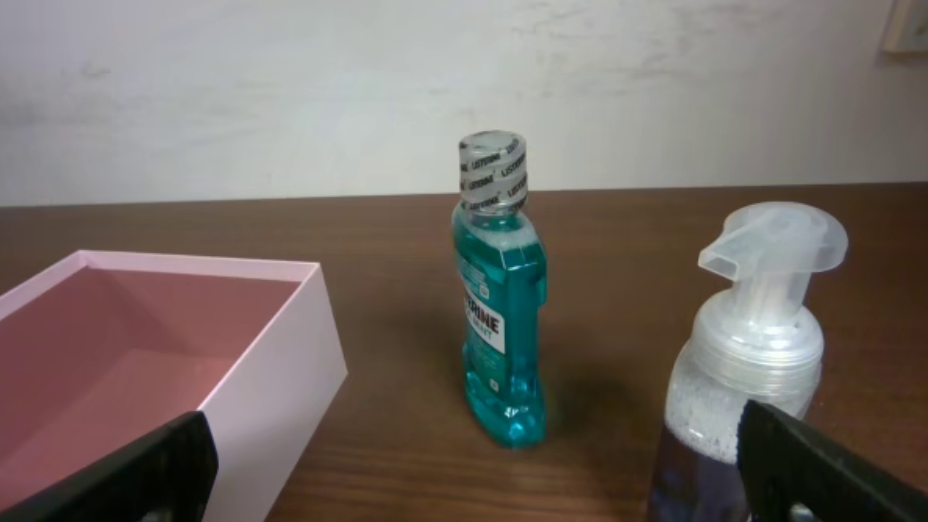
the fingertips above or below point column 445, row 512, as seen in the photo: above
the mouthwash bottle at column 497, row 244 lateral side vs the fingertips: right
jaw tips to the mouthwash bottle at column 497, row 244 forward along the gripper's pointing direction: 147 millimeters
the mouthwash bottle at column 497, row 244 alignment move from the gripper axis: 18 millimeters to the right / 24 millimeters down
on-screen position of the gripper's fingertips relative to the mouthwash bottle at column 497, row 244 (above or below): below
